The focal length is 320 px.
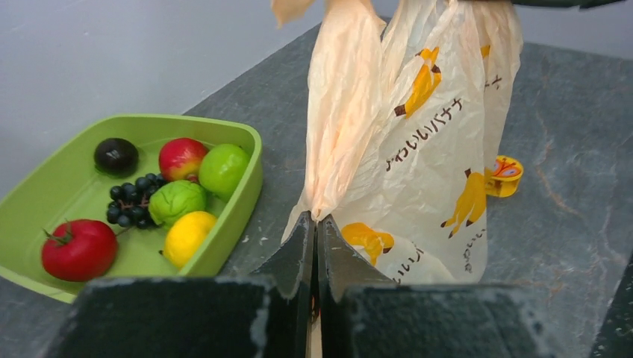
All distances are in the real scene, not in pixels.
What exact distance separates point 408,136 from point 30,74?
0.57 meters

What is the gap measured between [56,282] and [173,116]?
0.27 metres

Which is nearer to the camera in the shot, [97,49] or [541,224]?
[541,224]

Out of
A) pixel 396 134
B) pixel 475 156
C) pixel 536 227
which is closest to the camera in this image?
pixel 396 134

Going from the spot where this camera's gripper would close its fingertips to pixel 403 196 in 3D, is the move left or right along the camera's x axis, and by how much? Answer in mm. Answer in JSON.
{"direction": "right", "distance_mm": 51}

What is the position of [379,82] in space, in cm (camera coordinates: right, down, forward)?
(3.1, -5.2, 17.2)

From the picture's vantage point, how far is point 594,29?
1.785 ft

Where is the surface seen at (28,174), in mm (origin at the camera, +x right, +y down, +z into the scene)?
(-433, -8, 473)

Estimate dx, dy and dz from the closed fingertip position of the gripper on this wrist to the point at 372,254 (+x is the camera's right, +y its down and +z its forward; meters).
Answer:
(0.030, 0.024, 0.033)

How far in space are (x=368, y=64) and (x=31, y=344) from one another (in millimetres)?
501

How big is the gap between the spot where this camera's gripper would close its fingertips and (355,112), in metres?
0.06

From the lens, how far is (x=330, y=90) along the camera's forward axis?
6.10 inches

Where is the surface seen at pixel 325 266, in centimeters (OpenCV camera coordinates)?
(0.1, 2.3, 8.7)

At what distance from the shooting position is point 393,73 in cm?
18.4

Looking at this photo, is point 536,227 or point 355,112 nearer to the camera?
point 355,112

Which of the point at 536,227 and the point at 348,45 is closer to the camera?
the point at 348,45

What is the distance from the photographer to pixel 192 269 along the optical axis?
0.32 m

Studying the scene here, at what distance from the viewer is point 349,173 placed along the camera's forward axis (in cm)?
15.1

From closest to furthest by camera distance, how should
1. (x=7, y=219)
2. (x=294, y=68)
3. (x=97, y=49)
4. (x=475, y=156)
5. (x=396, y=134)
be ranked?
(x=396, y=134) → (x=475, y=156) → (x=7, y=219) → (x=97, y=49) → (x=294, y=68)

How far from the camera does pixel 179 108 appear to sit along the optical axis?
0.65m

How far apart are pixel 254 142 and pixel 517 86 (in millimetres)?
428

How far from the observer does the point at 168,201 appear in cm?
40.3

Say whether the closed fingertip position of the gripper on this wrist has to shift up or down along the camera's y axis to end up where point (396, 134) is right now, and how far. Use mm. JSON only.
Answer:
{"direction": "up", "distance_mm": 44}

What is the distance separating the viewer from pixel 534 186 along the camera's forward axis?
0.39m

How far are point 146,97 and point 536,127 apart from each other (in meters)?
0.65

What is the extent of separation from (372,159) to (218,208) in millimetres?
329

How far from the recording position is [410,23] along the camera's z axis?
7.63 inches
